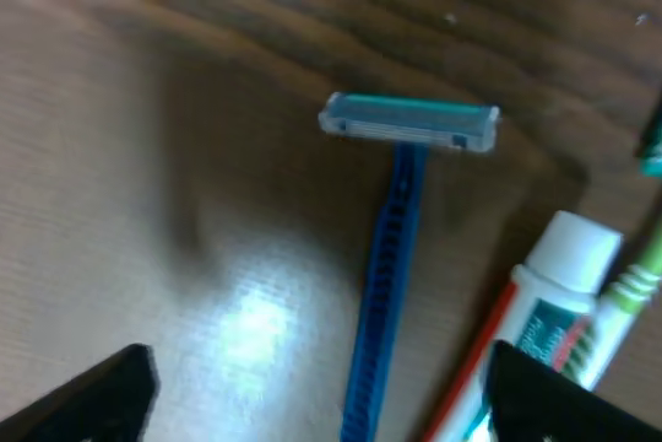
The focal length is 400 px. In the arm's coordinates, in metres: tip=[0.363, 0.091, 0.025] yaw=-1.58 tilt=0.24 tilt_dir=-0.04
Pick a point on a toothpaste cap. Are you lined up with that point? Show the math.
Toothpaste cap: pixel (570, 252)
Going straight down, the gripper lands at: (306, 303)
Error right in the picture ≈ 0.071 m
Error up in the picture ≈ 0.024 m
Picture right, in the arm's axes = (cos(yaw), sin(yaw)) = (cos(-1.58), sin(-1.58)) = (-0.009, -1.000)
Picture up, in the arm's axes = (-sin(yaw), cos(yaw)) = (1.000, -0.009)
Move = error right × picture right + error up × picture up = 0.071 × (-0.009, -1.000) + 0.024 × (1.000, -0.009) = (0.023, -0.071) m
New position = tip + move = (0.363, 0.091) + (0.023, -0.071) = (0.386, 0.020) m
Distance to move = √(0.023² + (-0.071)²) = 0.075 m
Lined up (within 0.02 m)? 0.075 ≥ 0.02, so no
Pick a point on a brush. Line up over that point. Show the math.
Brush: pixel (651, 252)
Going straight down, the gripper lands at: (306, 303)
Error right in the picture ≈ 0.104 m
Error up in the picture ≈ 0.020 m
Picture right, in the arm's axes = (cos(yaw), sin(yaw)) = (cos(-1.58), sin(-1.58)) = (-0.009, -1.000)
Picture up, in the arm's axes = (-sin(yaw), cos(yaw)) = (1.000, -0.009)
Move = error right × picture right + error up × picture up = 0.104 × (-0.009, -1.000) + 0.020 × (1.000, -0.009) = (0.019, -0.104) m
New position = tip + move = (0.363, 0.091) + (0.019, -0.104) = (0.382, -0.013) m
Distance to move = √(0.019² + (-0.104)²) = 0.106 m
Lined up before the move (within 0.02 m)? 0.106 ≥ 0.02, so no
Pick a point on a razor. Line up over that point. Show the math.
Razor: pixel (399, 246)
Going straight down, the gripper lands at: (306, 303)
Error right in the picture ≈ 0.028 m
Error up in the picture ≈ 0.020 m
Picture right, in the arm's axes = (cos(yaw), sin(yaw)) = (cos(-1.58), sin(-1.58)) = (-0.009, -1.000)
Picture up, in the arm's axes = (-sin(yaw), cos(yaw)) = (1.000, -0.009)
Move = error right × picture right + error up × picture up = 0.028 × (-0.009, -1.000) + 0.020 × (1.000, -0.009) = (0.020, -0.028) m
New position = tip + move = (0.363, 0.091) + (0.020, -0.028) = (0.383, 0.063) m
Distance to move = √(0.020² + (-0.028)²) = 0.034 m
Lined up before the move (within 0.02 m)? 0.034 ≥ 0.02, so no
